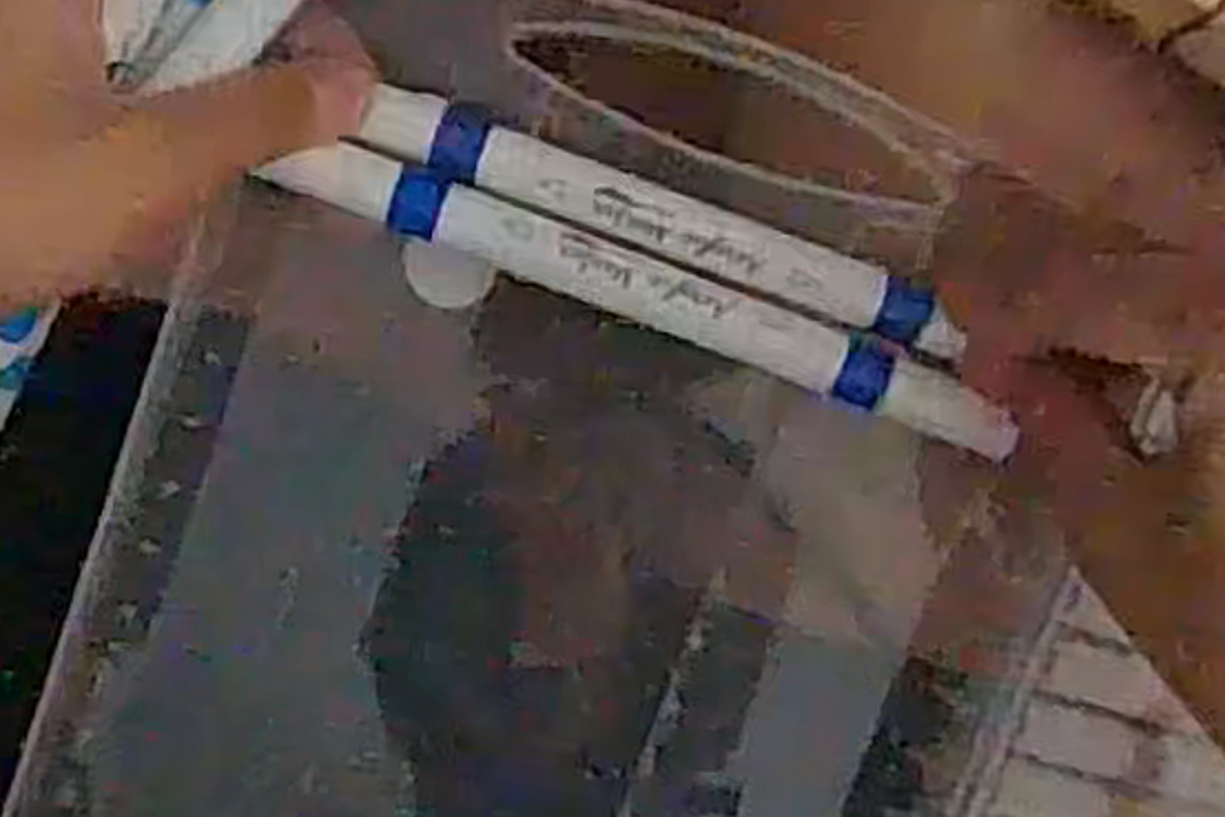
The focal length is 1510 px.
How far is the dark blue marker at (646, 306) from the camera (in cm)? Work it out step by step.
Edge pixels: (294, 154), (1017, 433)
Real span across the view ≈ 15.5 cm
Apparent span = √((1017 − 294)² + (433 − 154)²) = 775 px
Depth = focal length × real span / apparent span = 1510 × 15.5 / 775 = 30.2 cm
